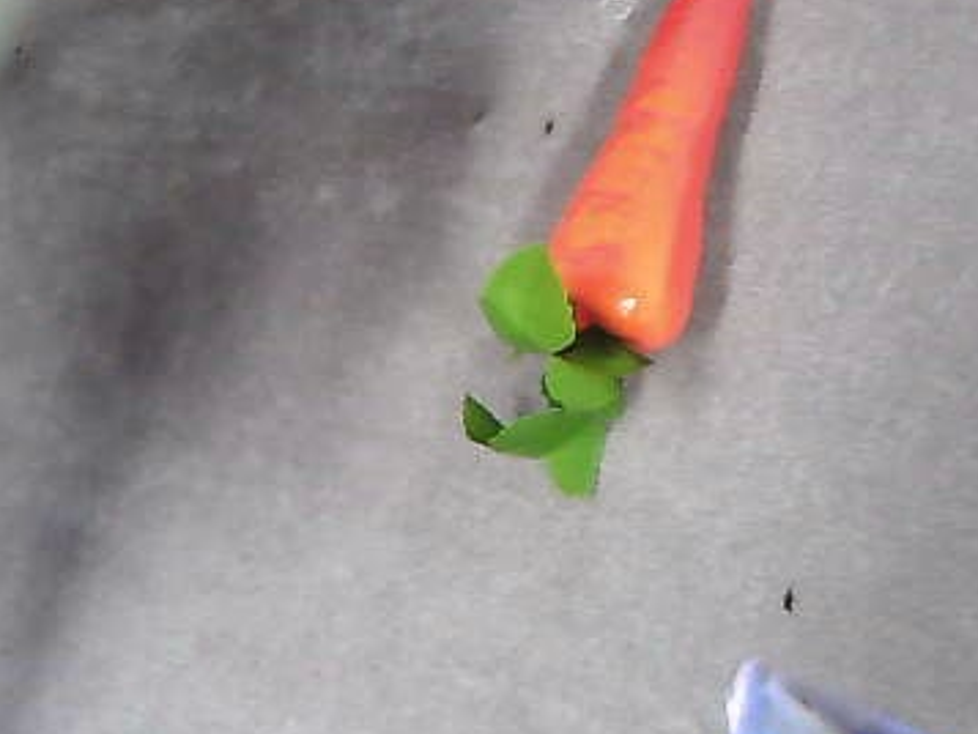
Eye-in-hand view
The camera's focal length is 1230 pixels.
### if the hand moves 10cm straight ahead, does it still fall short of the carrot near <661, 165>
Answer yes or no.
Yes

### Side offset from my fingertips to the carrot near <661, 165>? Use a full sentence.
The side-to-side move that centers the gripper on the carrot near <661, 165> is 9.5cm to the right.

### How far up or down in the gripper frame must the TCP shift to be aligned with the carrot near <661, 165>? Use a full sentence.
On the wrist cam picture, the carrot near <661, 165> is away from where the fingers aim, vertically, by 2.4cm up.

